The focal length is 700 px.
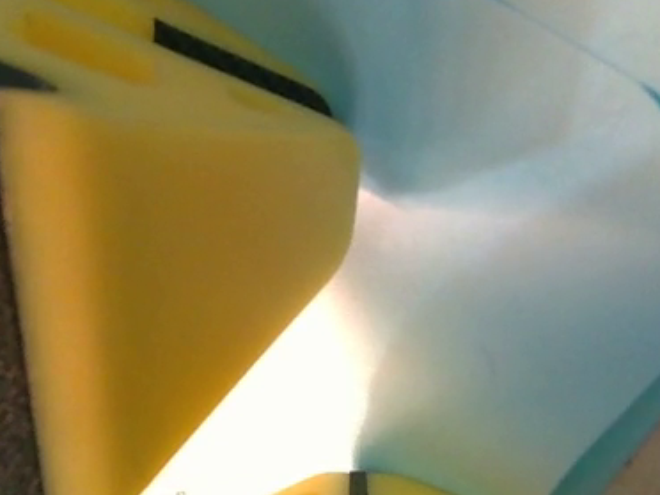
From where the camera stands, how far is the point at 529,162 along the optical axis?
0.07 meters

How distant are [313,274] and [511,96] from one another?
2.6 cm

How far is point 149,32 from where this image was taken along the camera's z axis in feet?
0.24

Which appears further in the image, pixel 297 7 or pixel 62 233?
pixel 297 7

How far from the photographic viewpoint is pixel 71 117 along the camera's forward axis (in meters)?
0.04

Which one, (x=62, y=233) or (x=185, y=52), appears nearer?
(x=62, y=233)

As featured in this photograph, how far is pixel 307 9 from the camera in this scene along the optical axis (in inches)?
3.12

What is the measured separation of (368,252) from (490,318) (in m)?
0.02

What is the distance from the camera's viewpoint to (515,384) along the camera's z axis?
7.7 cm

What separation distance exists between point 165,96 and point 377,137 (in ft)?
0.11

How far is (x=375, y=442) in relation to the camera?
0.09 meters

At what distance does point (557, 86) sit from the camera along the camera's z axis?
64 millimetres

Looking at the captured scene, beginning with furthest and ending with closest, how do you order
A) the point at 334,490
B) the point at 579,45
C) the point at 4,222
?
the point at 334,490 → the point at 579,45 → the point at 4,222

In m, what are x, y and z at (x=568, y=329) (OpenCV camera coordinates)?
(0.025, 0.008, 0.071)

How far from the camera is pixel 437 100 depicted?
7.2 centimetres

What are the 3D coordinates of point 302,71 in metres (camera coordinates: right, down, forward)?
(-0.003, -0.021, 0.082)

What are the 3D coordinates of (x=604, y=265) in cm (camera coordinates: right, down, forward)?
(2.6, 0.2, 6.6)

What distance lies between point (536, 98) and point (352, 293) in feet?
0.11

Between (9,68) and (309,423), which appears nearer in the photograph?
(9,68)

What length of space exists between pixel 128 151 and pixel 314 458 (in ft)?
0.24

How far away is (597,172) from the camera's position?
6.4 centimetres

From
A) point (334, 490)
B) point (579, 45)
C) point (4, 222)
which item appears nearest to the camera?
point (4, 222)
